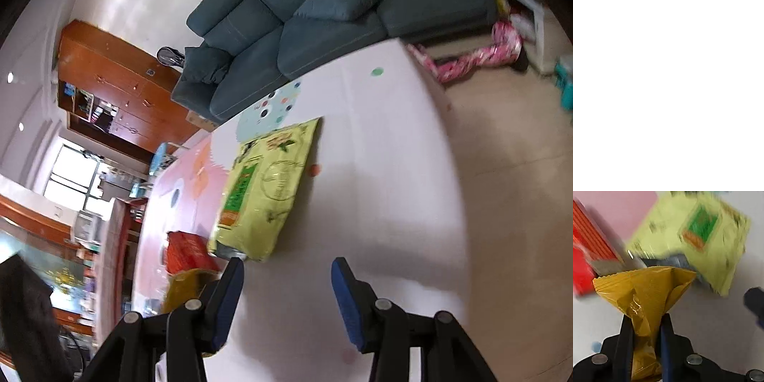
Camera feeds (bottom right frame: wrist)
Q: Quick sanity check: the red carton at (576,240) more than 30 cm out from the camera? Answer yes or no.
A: no
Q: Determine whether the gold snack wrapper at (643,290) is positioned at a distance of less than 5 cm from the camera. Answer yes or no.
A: no
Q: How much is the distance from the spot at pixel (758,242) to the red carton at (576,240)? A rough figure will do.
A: 21 cm
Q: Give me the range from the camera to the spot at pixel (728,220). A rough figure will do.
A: 23 cm
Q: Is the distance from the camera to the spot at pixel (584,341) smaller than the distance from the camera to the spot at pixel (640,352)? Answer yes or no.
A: no
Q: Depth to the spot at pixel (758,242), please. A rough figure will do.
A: 23 cm
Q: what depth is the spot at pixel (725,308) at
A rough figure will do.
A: 20 cm
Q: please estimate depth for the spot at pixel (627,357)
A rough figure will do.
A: 8 cm
